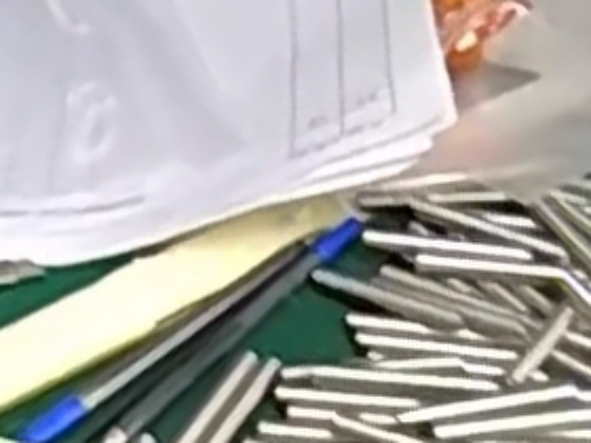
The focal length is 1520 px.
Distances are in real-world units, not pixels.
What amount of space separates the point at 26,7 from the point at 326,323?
23.7cm

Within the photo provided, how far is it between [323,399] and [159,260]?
8.7cm

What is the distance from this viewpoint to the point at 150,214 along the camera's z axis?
544mm

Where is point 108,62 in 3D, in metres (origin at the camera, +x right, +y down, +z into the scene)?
(-0.076, -0.065, 0.627)

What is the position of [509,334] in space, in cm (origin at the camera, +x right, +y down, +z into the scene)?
(7.2, 3.8, 50.4)

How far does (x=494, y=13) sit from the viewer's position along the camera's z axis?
0.601 metres

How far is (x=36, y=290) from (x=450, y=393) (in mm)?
147

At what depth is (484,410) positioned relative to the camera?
0.476m

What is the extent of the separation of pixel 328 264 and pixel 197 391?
76 millimetres

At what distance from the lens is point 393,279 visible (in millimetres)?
528

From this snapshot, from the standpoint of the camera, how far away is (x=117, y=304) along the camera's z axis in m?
0.519

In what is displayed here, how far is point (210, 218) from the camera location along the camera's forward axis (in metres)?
0.534

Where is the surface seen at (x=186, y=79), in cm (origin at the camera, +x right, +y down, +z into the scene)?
(-4.2, -5.6, 60.5)

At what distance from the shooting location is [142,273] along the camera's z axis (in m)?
0.529

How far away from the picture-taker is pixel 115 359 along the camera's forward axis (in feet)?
1.640

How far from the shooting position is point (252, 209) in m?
0.533
